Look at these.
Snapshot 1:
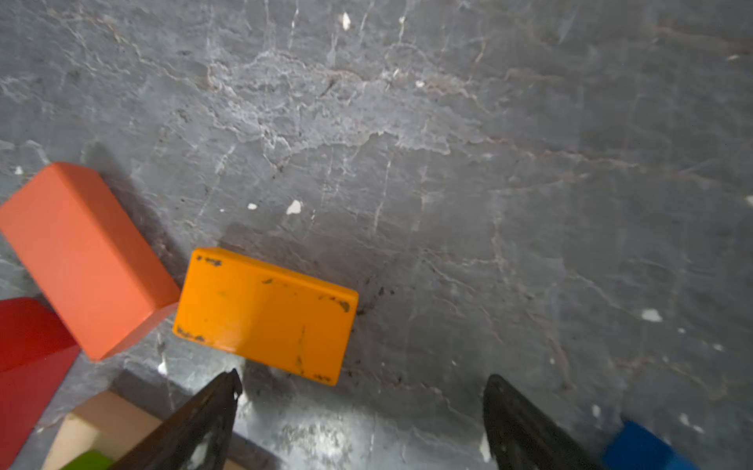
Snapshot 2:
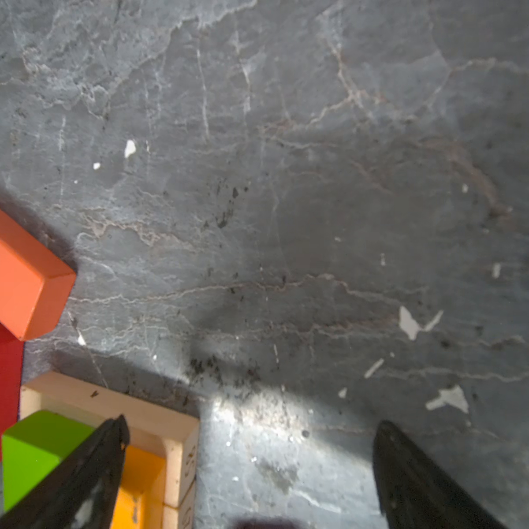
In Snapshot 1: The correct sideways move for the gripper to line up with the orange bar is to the left.
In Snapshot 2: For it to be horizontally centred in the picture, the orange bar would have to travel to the right.
